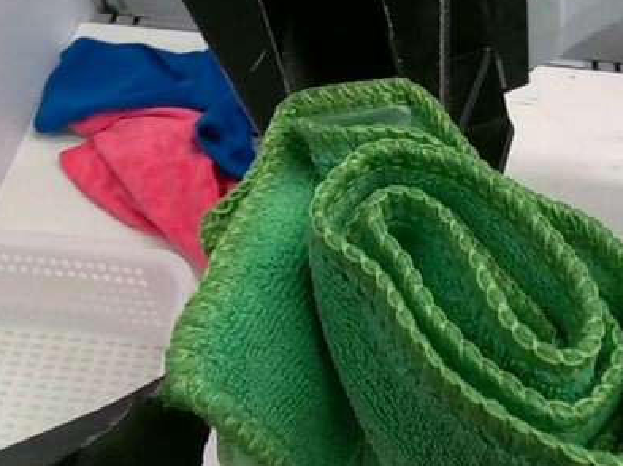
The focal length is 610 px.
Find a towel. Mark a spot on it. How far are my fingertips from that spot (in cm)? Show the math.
Where the fingertips would meet: at (390, 363), depth ≈ 14.9 cm
Towel: at (141, 167), depth ≈ 62.6 cm
Forward = object depth - fingertip depth = 62.6 - 14.9 = 47.7 cm
Right of the fingertips ≈ -26.0 cm
Down from the fingertips ≈ -14.3 cm
Total distance = √(forward² + right² + down²) = √(47.7² + (-26.0)² + (-14.3)²) = 56.2 cm
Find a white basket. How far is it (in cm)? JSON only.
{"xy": [22, 332], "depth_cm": 56.5}
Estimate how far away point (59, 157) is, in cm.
66.1
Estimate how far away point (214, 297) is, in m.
0.091
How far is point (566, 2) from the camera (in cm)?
26.7
